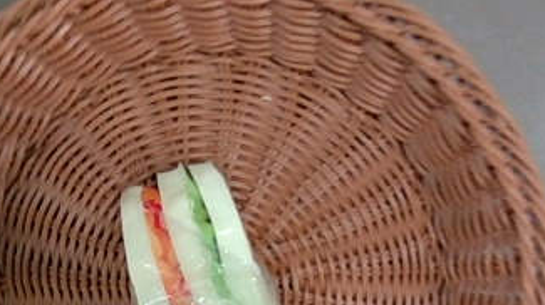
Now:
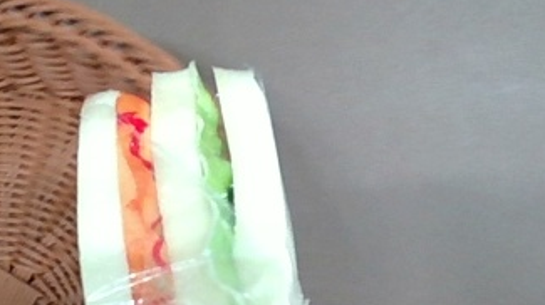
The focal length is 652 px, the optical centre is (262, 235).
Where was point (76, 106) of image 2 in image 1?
[369, 123]
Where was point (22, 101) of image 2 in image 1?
[314, 92]
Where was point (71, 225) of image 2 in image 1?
[310, 238]
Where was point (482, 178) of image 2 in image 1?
out of view
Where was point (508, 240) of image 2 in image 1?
out of view
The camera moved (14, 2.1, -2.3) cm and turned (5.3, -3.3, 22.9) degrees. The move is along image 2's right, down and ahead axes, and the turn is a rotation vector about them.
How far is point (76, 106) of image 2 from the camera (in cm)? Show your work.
In image 1: (369, 123)
Lens distortion: small
Corrected for the turn = (369, 123) rotated by (-5.3, 3.3, -22.9) degrees = (365, 142)
Disparity in x = 365 - 76 = 289 px
Pixels from centre = 365 - 262 = 103 px
Depth = (focal length · move right - pixels from centre · move ahead) / disparity = (652 · 14 - 103 · (-2.3)) / 289 = (9128 - (-236.9)) / 289 = 9364.9 / 289 = 32.4 cm
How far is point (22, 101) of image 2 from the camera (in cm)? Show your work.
In image 1: (314, 92)
Lens distortion: small
Corrected for the turn = (314, 92) rotated by (-5.3, 3.3, -22.9) degrees = (302, 136)
Disparity in x = 302 - 22 = 280 px
Pixels from centre = 302 - 262 = 40 px
Depth = (focal length · move right - pixels from centre · move ahead) / disparity = (652 · 14 - 40 · (-2.3)) / 280 = (9128 - (-92)) / 280 = 9220 / 280 = 32.9 cm
